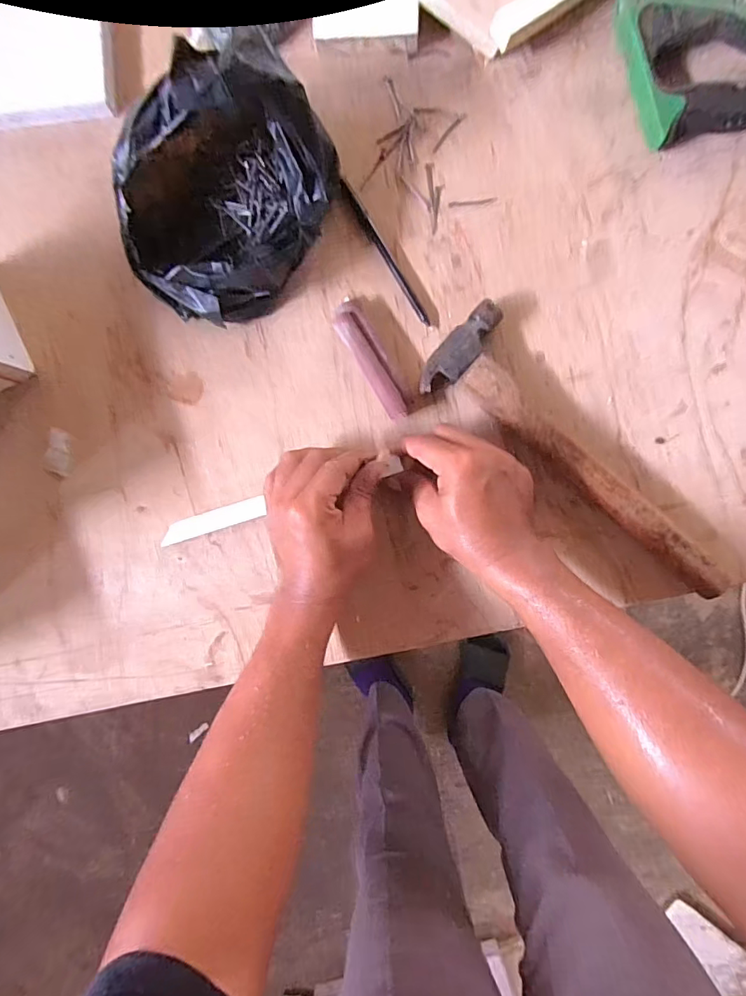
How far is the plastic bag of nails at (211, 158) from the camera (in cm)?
39.0
